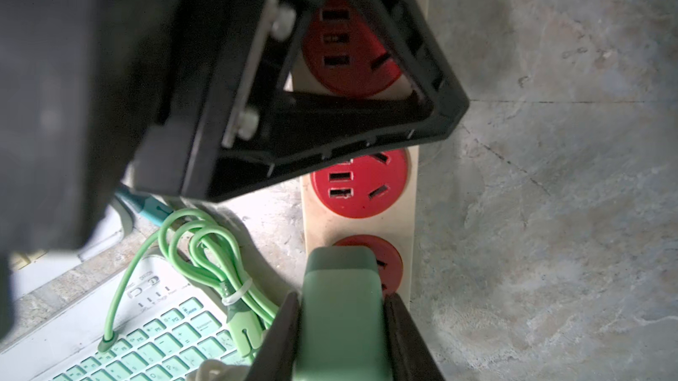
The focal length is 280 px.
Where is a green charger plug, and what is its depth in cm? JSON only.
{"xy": [342, 366], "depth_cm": 7.0}
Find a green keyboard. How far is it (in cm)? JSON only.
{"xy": [137, 373], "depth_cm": 19.7}
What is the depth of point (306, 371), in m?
0.07
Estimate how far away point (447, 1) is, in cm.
11.7
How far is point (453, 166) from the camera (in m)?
0.14
